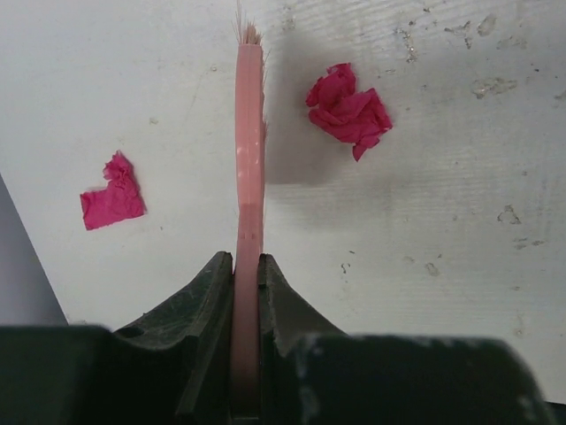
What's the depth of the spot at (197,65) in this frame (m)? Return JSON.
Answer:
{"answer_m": 0.275}
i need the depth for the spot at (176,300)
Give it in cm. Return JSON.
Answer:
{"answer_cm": 9.3}
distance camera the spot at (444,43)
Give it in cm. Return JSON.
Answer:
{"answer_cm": 22.0}
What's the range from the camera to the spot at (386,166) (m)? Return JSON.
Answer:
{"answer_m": 0.258}
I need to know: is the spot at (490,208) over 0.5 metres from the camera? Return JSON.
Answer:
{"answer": false}
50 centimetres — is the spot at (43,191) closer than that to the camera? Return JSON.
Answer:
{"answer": true}
